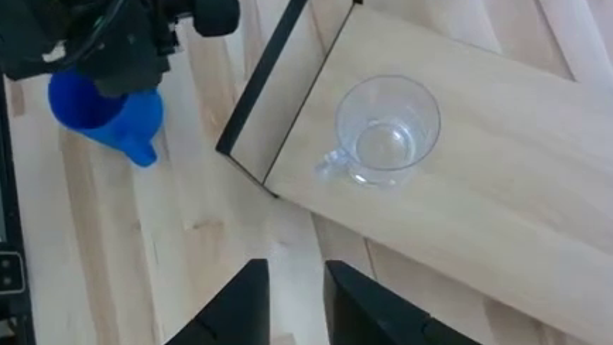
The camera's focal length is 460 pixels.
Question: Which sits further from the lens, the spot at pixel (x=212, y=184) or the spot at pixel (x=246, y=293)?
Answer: the spot at pixel (x=212, y=184)

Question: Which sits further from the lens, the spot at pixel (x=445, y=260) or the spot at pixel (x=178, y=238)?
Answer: the spot at pixel (x=178, y=238)

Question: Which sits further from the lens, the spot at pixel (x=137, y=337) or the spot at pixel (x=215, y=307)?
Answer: the spot at pixel (x=137, y=337)

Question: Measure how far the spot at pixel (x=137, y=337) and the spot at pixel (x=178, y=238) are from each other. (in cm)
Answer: roughly 10.8 cm

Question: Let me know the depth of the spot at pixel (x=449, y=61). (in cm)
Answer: roughly 43.0 cm

